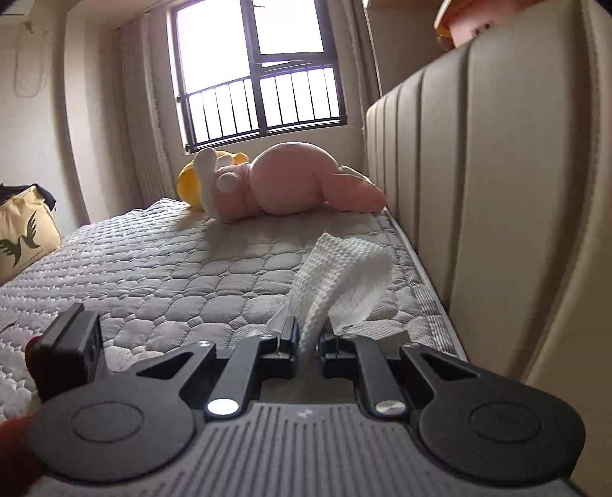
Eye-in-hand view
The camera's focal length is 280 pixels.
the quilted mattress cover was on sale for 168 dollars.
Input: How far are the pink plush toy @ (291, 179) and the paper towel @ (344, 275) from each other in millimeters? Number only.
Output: 598
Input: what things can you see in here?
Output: bed, plush toys, tissue, window, curtain, bag, gripper
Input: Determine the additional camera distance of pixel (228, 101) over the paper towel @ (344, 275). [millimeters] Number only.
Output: 1880
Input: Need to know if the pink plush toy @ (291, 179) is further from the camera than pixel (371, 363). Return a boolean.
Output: True
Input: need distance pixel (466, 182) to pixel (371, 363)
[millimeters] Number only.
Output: 273
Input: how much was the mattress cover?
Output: it was 168 dollars.
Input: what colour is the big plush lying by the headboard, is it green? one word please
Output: pink
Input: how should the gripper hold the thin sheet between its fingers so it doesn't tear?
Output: gently, with a light pinch
